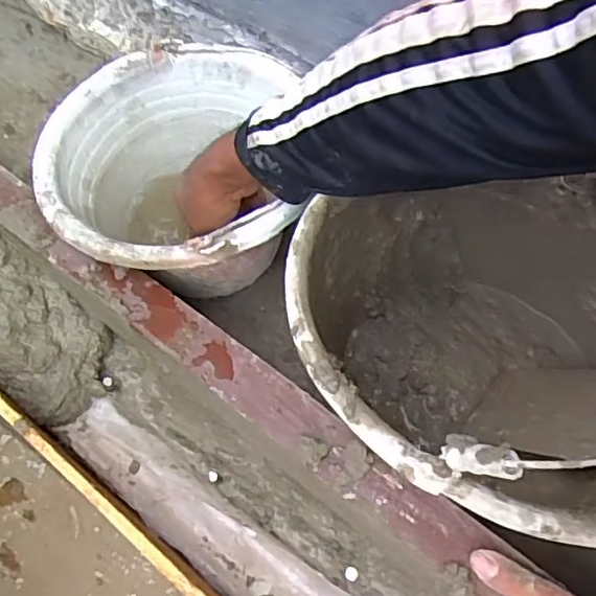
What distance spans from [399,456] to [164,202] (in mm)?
433

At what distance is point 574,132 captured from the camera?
269 mm

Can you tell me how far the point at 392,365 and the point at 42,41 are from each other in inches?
28.20

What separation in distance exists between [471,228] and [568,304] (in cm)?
10.8

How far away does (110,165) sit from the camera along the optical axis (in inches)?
24.85

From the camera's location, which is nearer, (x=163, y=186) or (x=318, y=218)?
(x=318, y=218)

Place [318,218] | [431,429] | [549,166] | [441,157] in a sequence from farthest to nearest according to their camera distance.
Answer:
[431,429], [318,218], [441,157], [549,166]

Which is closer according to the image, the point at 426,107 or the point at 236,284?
the point at 426,107

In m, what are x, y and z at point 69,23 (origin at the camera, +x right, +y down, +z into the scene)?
(-0.317, -0.381, 0.832)

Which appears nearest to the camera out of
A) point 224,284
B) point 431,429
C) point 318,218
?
point 318,218

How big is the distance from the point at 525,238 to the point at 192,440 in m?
0.355

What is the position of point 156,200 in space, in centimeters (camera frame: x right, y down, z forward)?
(-15.7, -10.8, 66.4)

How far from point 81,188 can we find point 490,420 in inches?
16.95

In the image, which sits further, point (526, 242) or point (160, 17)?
point (160, 17)

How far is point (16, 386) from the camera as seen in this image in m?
0.575

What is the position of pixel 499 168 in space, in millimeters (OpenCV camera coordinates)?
(106, -68, 316)

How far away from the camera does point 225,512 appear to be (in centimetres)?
52.3

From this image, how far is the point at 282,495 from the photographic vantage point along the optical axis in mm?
543

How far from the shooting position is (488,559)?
1.288 ft

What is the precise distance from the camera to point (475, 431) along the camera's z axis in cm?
50.3

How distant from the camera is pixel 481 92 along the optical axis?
28.9 cm

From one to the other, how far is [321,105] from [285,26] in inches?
9.74

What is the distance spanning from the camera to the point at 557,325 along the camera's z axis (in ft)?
1.771
